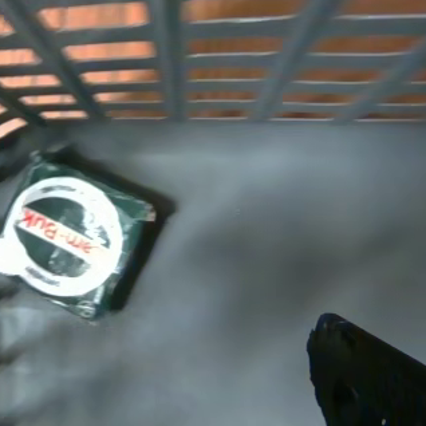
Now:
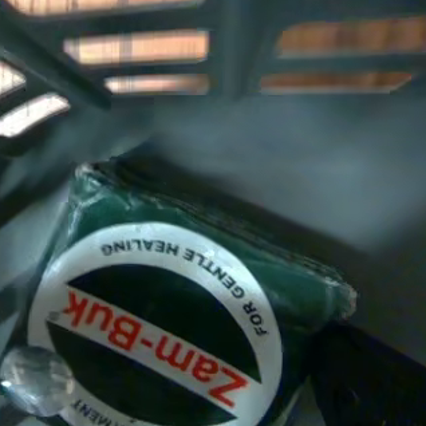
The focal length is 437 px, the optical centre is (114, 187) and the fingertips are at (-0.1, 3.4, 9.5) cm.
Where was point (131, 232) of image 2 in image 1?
[55, 181]
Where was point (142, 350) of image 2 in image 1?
[59, 239]
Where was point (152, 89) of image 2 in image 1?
[63, 117]
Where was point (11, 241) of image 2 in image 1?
out of view
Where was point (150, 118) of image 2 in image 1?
[68, 133]
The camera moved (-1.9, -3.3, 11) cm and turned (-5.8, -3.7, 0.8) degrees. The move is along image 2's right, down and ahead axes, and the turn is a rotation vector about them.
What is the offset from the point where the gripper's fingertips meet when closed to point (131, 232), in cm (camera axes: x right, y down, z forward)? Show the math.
In image 1: (55, 181)
Lens distortion: small
Corrected for the turn = (55, 181) rotated by (5.8, 3.7, -0.8) degrees = (83, 137)
Shift in y = 137 - 232 = -95 px
Pixels from centre = 137 - 187 = -50 px
Depth = (focal length * move down - pixels from centre * move ahead) / shift = (437 * (-3.3) - (-50) * 11) / (-95) = (-1442.1 - (-550)) / (-95) = -892.1 / (-95) = 9.4 cm
Right of the camera = (x - centre x) * depth / focal length = (131 - 114) * 9.4 / 437 = 0.4 cm
Down from the camera = (y - centre y) * depth / focal length = (232 - 187) * 9.4 / 437 = 1.0 cm
From the fingertips = (right, down, depth) - fingertips = (0.4, 1.0, 9.4) - (-0.1, 3.4, 9.5) = (0.5, -2.4, -0.1) cm
If I closed now, would that point be between the fingertips? no
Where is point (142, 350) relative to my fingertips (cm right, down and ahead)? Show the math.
In image 1: (59, 239)
Lens distortion: small
Corrected for the turn = (59, 239) rotated by (5.8, 3.7, -0.8) degrees = (88, 195)
Shift in y = 195 - 350 = -155 px
Pixels from centre = 195 - 187 = 8 px
Depth = (focal length * move down - pixels from centre * move ahead) / shift = (437 * (-3.3) - 8 * 11) / (-155) = (-1442.1 - 88) / (-155) = -1530.1 / (-155) = 9.9 cm
Right of the camera = (x - centre x) * depth / focal length = (142 - 114) * 9.9 / 437 = 0.6 cm
Down from the camera = (y - centre y) * depth / focal length = (350 - 187) * 9.9 / 437 = 3.7 cm
From the fingertips = (right, down, depth) - fingertips = (0.6, 3.7, 9.9) - (-0.1, 3.4, 9.5) = (0.7, 0.3, 0.4) cm
If I closed now, would that point be between the fingertips? yes
